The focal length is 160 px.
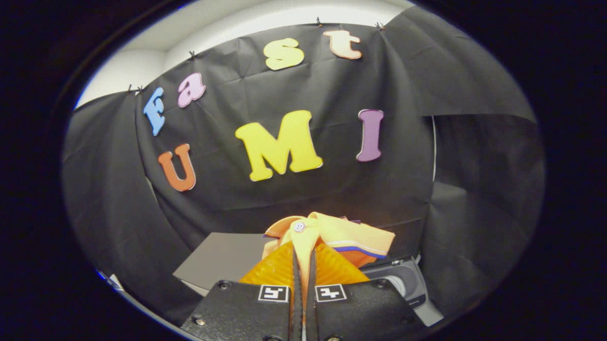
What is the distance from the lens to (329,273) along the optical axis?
83 mm

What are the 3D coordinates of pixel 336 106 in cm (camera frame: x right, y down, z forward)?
(14.3, -31.8, 64.7)

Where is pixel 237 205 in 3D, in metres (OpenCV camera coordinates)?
(-0.344, 0.209, 0.784)

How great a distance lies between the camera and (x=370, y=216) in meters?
0.807

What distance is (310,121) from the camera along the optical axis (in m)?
0.656

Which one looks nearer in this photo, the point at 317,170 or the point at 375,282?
the point at 375,282

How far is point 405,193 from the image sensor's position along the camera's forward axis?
75.2cm

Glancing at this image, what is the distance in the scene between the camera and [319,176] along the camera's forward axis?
2.445 feet

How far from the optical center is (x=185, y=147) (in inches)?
27.36

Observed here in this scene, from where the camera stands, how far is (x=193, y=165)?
72.1cm

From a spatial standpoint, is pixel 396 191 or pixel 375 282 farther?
pixel 396 191

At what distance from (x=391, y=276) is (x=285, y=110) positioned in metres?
0.896

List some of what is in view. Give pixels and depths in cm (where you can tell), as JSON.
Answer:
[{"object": "orange polo shirt", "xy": [347, 235]}, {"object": "flat grey panel", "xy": [220, 258]}, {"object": "washing machine", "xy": [402, 280], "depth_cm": 38.9}]

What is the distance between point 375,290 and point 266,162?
0.699 metres

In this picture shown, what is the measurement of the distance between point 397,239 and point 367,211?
356 millimetres

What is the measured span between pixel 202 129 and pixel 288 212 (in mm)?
656

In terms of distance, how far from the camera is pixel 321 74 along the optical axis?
59.4 cm

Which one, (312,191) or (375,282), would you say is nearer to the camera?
(375,282)
